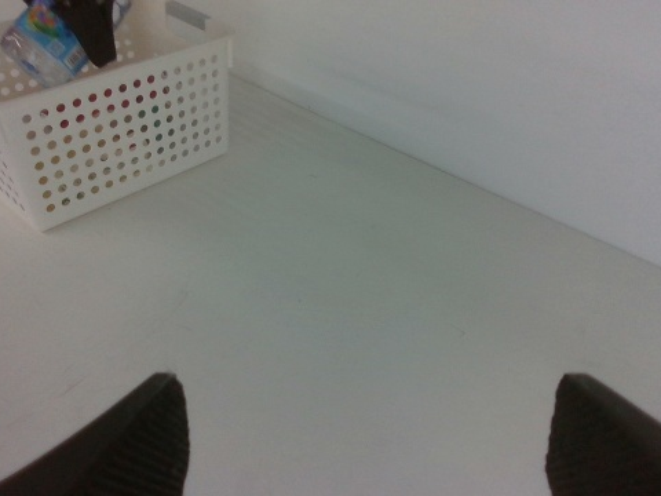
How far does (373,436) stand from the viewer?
45.7 centimetres

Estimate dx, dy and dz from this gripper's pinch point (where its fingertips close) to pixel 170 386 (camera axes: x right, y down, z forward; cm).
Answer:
(-3.6, -0.8, -1.1)

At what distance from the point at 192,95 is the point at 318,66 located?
8.56 inches

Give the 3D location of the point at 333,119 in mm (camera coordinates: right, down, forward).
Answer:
(5, -172, 833)

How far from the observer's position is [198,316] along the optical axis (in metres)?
0.547

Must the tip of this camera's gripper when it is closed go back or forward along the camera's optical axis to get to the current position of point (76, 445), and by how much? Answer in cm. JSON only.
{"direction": "back", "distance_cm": 3.1}

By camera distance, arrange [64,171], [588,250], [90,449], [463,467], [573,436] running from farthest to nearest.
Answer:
[588,250] → [64,171] → [463,467] → [573,436] → [90,449]

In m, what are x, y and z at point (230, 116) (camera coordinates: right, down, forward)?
(-0.132, -0.174, 0.828)

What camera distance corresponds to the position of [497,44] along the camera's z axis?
0.620m

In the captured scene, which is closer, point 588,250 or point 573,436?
point 573,436

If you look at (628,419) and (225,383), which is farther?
(225,383)

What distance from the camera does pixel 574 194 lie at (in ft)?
2.114

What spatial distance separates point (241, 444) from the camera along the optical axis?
45.0cm

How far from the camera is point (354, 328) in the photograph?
1.769 feet

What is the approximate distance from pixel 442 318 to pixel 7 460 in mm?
352

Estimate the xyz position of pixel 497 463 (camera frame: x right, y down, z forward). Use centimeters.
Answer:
(11.9, 15.3, 44.1)

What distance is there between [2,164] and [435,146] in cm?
45.7

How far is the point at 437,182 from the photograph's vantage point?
0.719 metres

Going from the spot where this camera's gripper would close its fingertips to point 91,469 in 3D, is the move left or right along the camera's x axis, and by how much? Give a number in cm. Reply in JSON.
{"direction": "left", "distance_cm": 3.9}

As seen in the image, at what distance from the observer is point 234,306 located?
55.7 centimetres

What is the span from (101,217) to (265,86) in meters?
0.350

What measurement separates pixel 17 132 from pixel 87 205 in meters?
0.118

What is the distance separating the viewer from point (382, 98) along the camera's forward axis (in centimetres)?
76.0

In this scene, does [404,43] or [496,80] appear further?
[404,43]

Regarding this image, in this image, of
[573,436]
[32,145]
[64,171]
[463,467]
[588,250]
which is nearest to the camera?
[573,436]

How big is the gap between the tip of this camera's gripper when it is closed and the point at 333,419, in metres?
0.362

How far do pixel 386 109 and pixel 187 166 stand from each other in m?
0.249
